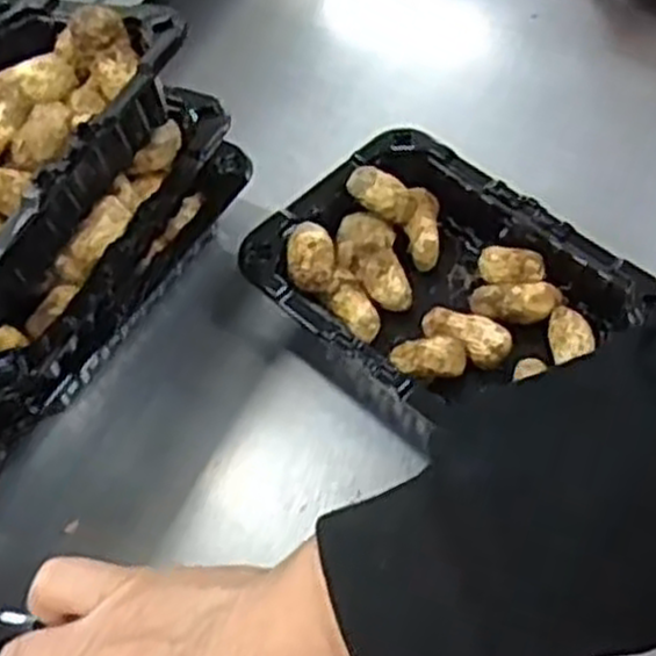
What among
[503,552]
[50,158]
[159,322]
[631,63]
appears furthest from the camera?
[631,63]

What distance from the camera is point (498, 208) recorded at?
45.6 centimetres

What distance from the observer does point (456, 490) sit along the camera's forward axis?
29.3cm

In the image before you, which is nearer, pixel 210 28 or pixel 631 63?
pixel 631 63

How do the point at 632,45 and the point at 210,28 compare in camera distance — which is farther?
the point at 210,28

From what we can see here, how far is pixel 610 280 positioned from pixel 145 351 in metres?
0.23

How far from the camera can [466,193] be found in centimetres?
47.0

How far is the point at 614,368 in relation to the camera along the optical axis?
0.980 ft

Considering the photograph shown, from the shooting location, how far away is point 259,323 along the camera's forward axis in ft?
1.58

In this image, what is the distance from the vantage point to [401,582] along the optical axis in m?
0.30

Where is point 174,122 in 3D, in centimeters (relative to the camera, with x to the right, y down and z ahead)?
(-7.4, -10.2, 45.4)

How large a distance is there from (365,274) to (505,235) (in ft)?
0.25

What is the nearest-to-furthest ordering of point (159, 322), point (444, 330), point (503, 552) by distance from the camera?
point (503, 552) → point (444, 330) → point (159, 322)

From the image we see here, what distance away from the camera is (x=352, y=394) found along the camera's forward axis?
44.7 centimetres

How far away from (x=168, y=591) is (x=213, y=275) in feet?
0.68

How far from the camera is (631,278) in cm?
41.5

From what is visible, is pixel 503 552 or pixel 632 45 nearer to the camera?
pixel 503 552

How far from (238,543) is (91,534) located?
74 millimetres

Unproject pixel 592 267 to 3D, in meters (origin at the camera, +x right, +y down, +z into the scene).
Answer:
(0.130, -0.030, 0.428)

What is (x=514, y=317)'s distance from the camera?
0.44 m

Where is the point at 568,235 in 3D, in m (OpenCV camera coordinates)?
(0.119, -0.046, 0.433)

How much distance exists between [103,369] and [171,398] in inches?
1.42

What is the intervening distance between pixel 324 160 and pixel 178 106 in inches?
9.30
